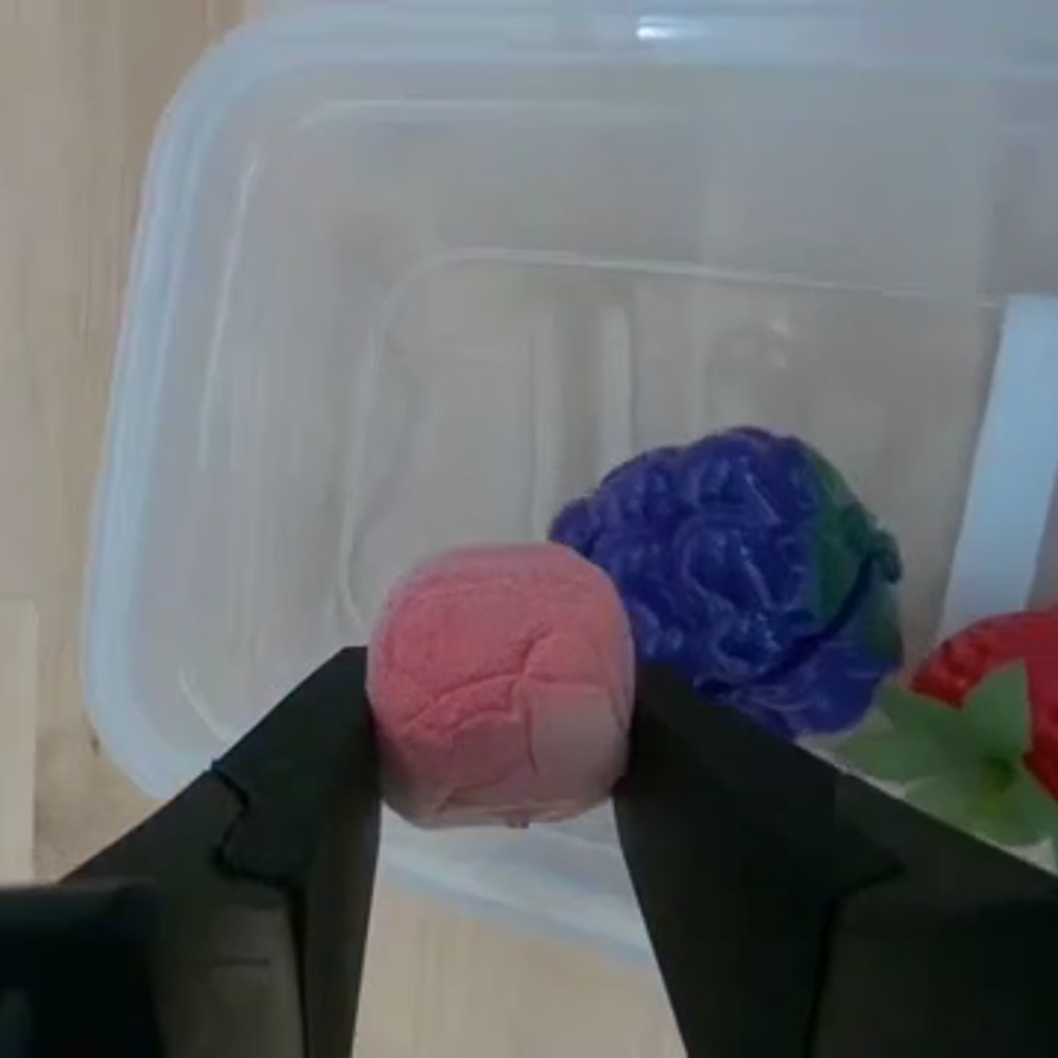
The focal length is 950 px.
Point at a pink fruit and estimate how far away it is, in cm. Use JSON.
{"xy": [498, 686], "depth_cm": 8.7}
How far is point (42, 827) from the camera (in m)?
0.215
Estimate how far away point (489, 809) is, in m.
0.091
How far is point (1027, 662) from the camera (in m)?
0.132
